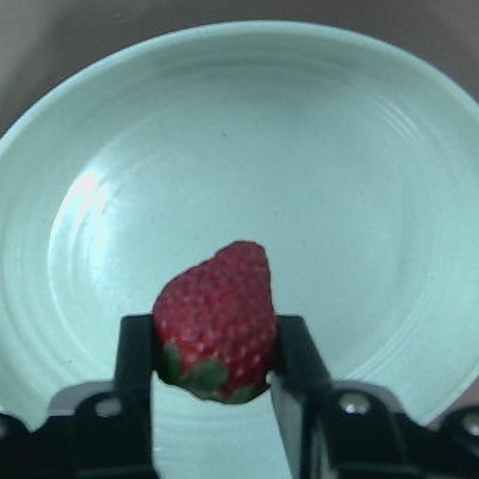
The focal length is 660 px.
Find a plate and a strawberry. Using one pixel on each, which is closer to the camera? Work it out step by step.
Plate: pixel (311, 142), depth ≈ 21.4 cm
Strawberry: pixel (214, 314), depth ≈ 14.1 cm
Depths: 14.1 < 21.4
Answer: strawberry
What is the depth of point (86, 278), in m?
0.235
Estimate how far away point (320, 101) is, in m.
0.203
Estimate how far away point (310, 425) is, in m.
0.118
